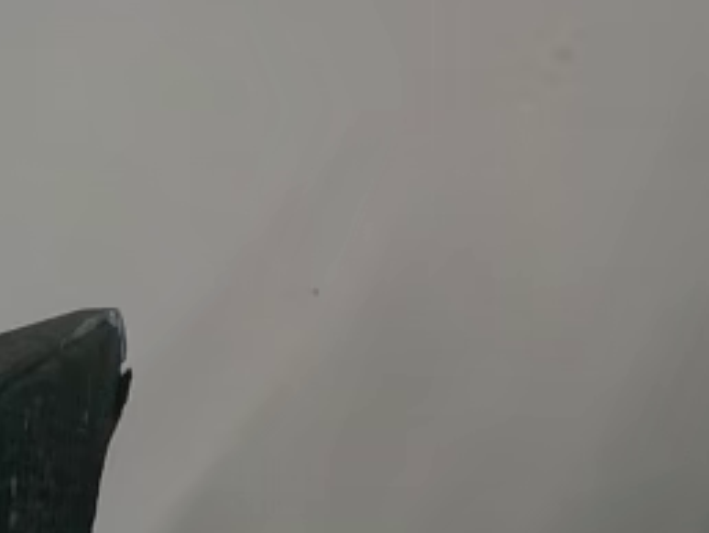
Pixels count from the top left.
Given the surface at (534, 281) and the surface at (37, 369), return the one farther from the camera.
the surface at (534, 281)
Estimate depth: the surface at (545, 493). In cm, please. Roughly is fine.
around 14 cm
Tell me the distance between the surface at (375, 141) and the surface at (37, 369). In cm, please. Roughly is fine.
around 10 cm
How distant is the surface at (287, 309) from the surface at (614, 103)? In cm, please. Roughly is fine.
around 6 cm
